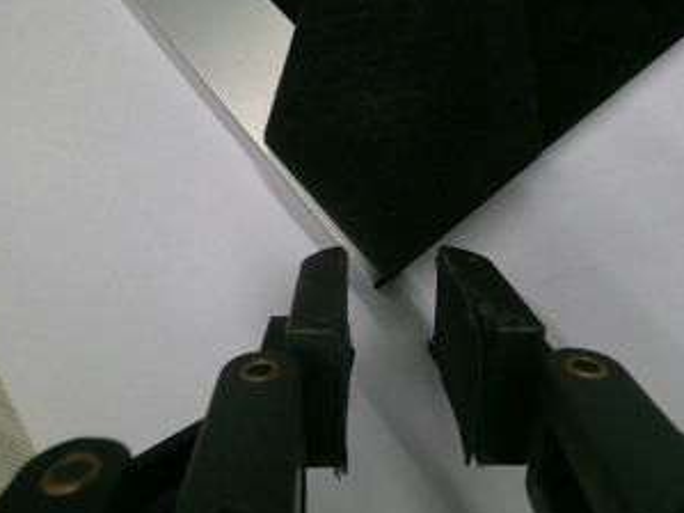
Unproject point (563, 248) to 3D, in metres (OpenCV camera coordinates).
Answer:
(0.053, -0.002, 0.118)

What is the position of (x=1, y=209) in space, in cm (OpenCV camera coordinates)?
(-9.5, -1.3, 13.9)

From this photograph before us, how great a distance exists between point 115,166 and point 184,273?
38mm

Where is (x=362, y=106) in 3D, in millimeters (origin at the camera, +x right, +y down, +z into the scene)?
(5, -38, 126)

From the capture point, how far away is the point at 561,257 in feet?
0.386

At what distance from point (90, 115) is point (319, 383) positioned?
115 millimetres

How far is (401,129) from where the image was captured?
0.407 feet

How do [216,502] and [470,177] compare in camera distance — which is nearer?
[216,502]

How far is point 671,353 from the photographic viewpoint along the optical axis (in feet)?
0.360

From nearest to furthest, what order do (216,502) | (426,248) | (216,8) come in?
(216,502) → (426,248) → (216,8)

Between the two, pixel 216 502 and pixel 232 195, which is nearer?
pixel 216 502

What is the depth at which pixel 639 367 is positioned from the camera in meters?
0.110

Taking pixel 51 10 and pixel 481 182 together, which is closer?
pixel 481 182

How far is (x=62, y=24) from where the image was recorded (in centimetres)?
15.1

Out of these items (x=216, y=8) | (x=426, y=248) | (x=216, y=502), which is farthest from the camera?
(x=216, y=8)

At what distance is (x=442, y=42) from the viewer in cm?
12.8

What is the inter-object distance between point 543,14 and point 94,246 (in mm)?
134

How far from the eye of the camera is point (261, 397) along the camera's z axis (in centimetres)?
6.3

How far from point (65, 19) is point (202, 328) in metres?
0.107

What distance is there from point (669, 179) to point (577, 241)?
28 millimetres

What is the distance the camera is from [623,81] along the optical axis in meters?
0.124

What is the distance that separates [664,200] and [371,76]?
0.256ft

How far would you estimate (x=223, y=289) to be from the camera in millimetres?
126
